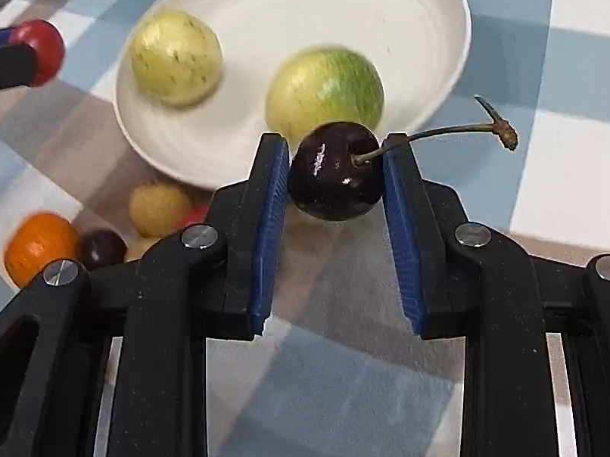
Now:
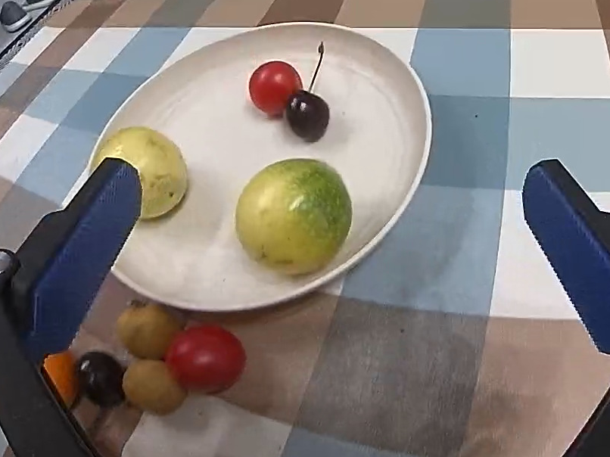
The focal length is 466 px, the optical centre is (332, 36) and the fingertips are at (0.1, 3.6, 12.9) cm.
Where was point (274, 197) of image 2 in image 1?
[307, 76]
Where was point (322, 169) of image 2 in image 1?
[358, 56]
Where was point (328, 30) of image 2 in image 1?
out of view
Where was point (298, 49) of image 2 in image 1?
out of view
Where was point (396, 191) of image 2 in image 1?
[430, 89]
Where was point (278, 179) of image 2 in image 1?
[313, 60]
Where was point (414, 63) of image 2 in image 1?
out of view
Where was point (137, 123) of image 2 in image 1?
[177, 9]
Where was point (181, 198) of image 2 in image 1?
[213, 86]
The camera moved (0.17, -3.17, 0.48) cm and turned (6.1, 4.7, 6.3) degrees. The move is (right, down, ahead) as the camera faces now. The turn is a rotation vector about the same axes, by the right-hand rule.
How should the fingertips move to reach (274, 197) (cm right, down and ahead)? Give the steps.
Same point in image 1: (307, 76)
Lens distortion: too large to triangulate
Depth by eye ≈ 20.4 cm
Right of the camera ≈ -2.7 cm
Down from the camera ≈ 7.4 cm
Offset = (right, down, depth) − fingertips = (-2.7, 7.4, 20.4) − (0.1, 3.6, 12.9) = (-2.8, 3.8, 7.5) cm
Between the fingers? no
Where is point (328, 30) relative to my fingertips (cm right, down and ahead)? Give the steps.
Same point in image 1: out of view, so can't triangulate
Depth by eye ≈ 35.1 cm
Right of the camera = (x − centre x) × depth / focal length = (328 − 332) × 35.1 / 466 = -0.3 cm
Down from the camera = (y − centre y) × depth / focal length = (30 − 36) × 35.1 / 466 = -0.5 cm
Offset = (right, down, depth) − fingertips = (-0.3, -0.5, 35.1) − (0.1, 3.6, 12.9) = (-0.4, -4.1, 22.2) cm
Between the fingers? no
